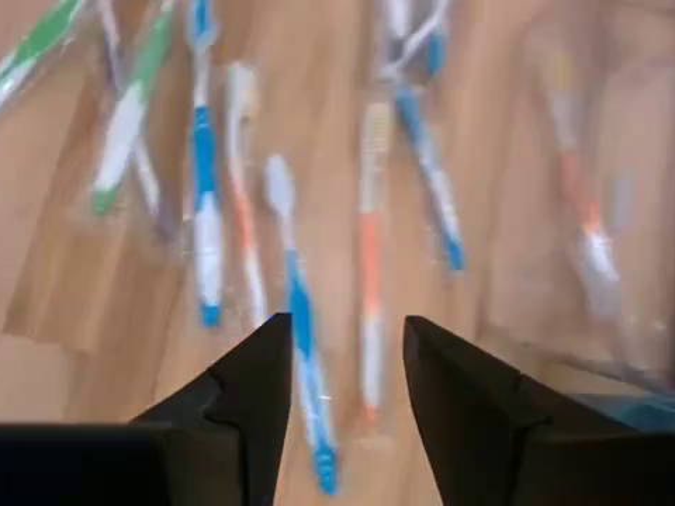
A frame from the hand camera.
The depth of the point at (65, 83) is 236mm.
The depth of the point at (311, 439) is 245mm.
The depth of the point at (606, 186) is 318mm.
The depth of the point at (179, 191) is 244mm.
